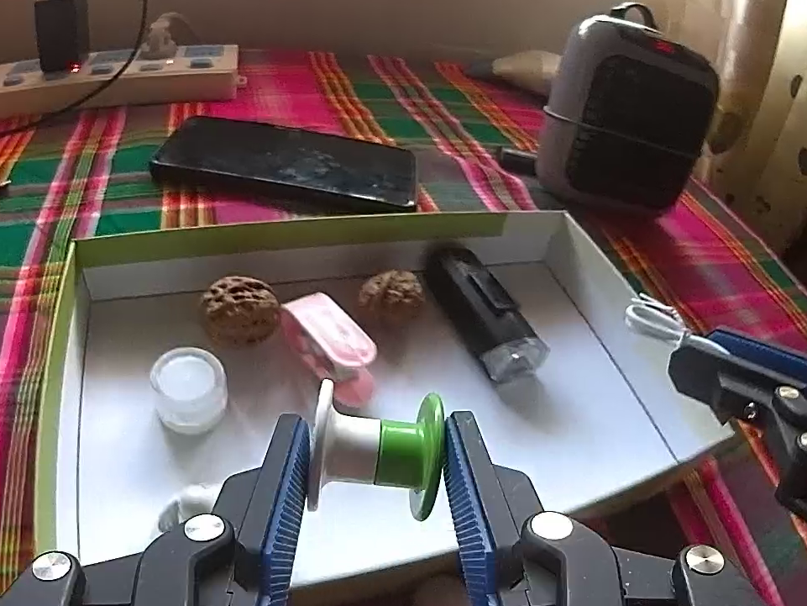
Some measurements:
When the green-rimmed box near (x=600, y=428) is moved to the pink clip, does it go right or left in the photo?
Left.
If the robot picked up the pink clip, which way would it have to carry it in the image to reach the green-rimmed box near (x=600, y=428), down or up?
Down.
